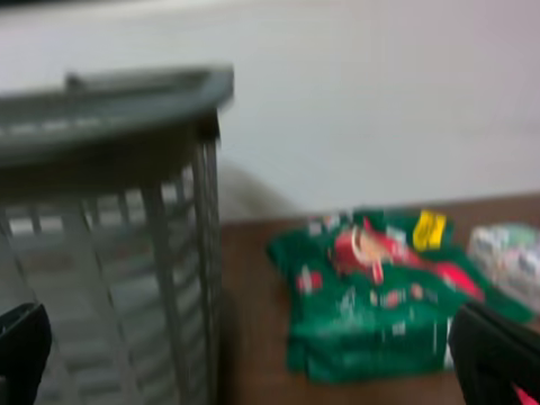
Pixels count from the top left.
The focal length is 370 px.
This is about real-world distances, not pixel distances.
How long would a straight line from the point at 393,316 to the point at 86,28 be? About 55.8 centimeters apart.
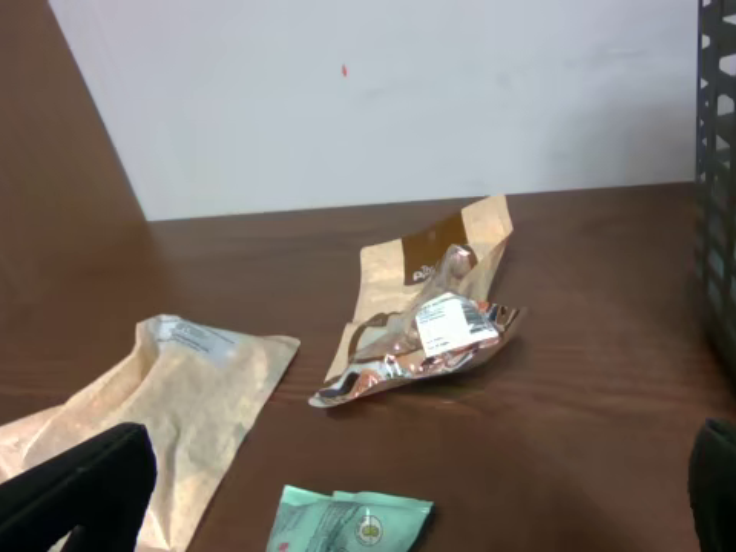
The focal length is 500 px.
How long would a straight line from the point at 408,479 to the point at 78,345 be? About 37.0 centimeters apart.
